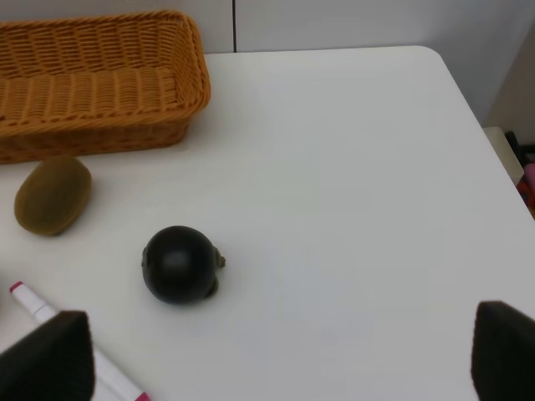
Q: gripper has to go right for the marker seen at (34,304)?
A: no
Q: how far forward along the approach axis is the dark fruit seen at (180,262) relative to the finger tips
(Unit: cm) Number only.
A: 24.1
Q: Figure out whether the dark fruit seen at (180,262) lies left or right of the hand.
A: left
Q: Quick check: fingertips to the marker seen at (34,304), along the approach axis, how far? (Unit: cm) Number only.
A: 24.7
